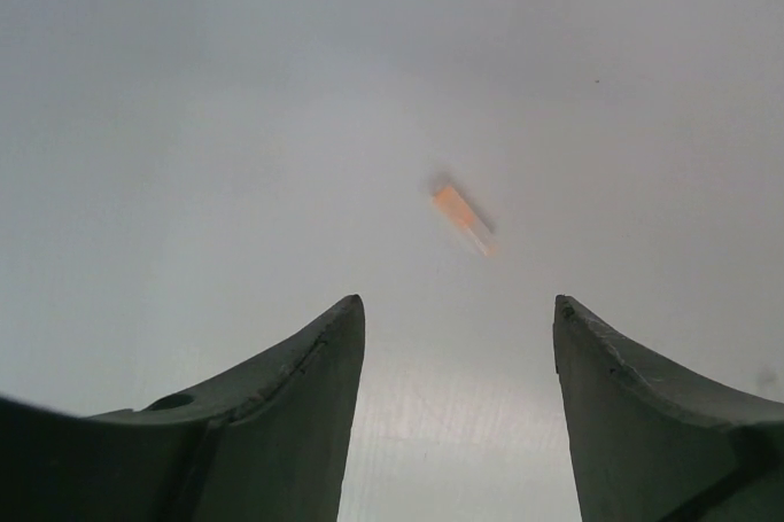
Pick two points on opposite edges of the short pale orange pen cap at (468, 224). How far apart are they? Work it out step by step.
Real size ≈ 4.3 cm
Edge pixels: (440, 191), (493, 254)
Size in the image = √((493 − 440)² + (254 − 191)²) = 82 px
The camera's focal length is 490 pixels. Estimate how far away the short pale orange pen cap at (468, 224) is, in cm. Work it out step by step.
Distance = focal length × real size ÷ size in the image = 490 × 4.3 ÷ 82 = 25.7 cm
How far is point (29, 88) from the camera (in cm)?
20.8
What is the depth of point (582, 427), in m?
0.11
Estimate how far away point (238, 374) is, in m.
0.09
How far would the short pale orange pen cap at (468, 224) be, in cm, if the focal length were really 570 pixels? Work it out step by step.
Distance = focal length × real size ÷ size in the image = 570 × 4.3 ÷ 82 = 29.9 cm
